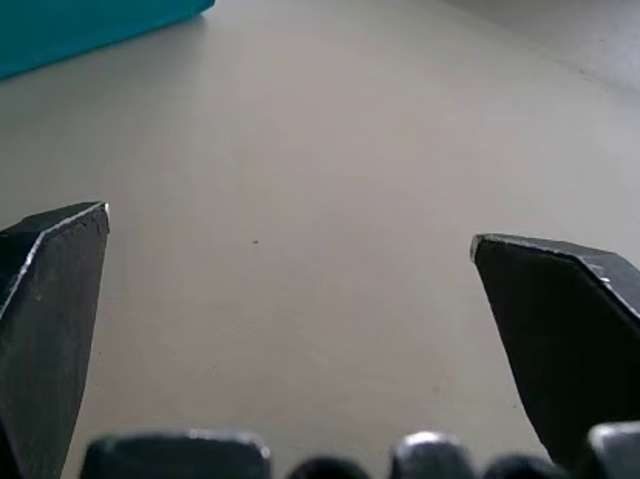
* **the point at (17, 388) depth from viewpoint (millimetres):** 60
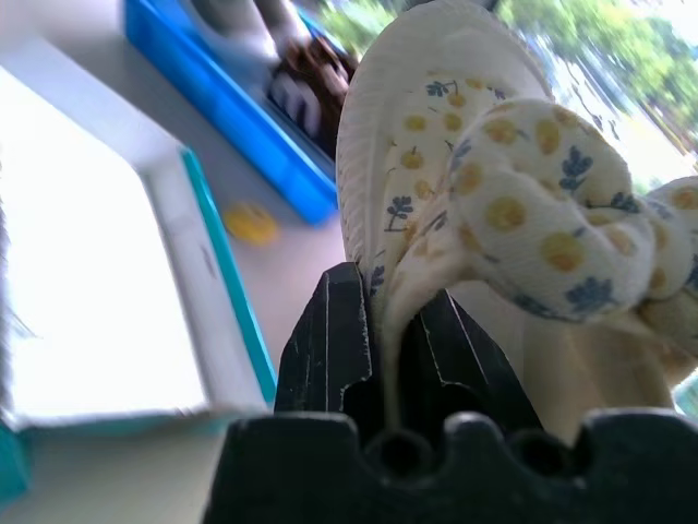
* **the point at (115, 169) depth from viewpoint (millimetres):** 315
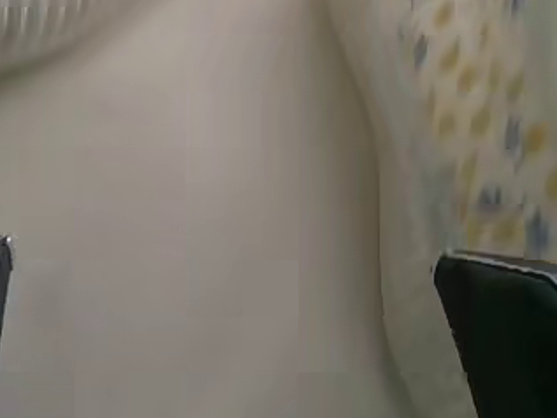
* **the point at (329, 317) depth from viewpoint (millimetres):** 150
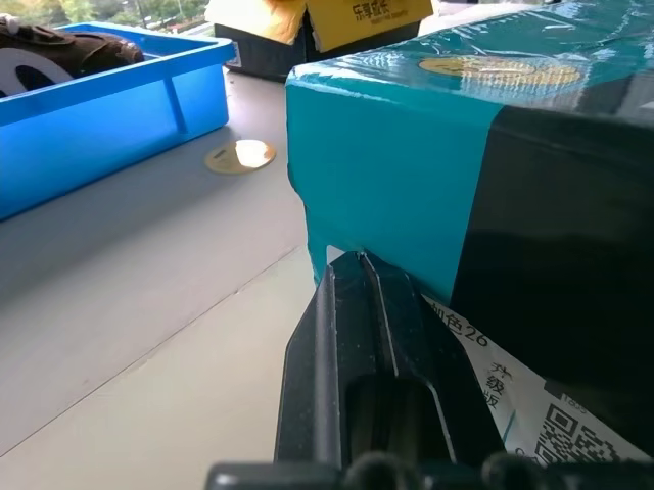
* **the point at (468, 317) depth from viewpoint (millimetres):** 74
